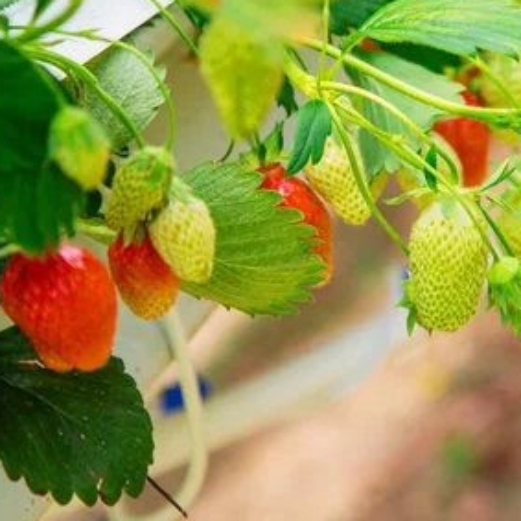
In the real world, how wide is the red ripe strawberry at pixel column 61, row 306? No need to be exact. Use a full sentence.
The estimated width of the red ripe strawberry at pixel column 61, row 306 is 4 centimetres.
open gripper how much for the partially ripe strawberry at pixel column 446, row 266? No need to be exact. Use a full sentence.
Width-wise, the partially ripe strawberry at pixel column 446, row 266 comes in at 2 centimetres.
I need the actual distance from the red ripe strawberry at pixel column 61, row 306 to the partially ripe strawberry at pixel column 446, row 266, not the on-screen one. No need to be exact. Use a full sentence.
The distance of the red ripe strawberry at pixel column 61, row 306 from the partially ripe strawberry at pixel column 446, row 266 is about 11 centimetres.
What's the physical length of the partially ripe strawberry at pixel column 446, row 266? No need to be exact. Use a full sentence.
Based on the photo, the length of the partially ripe strawberry at pixel column 446, row 266 is estimated at 4 centimetres.
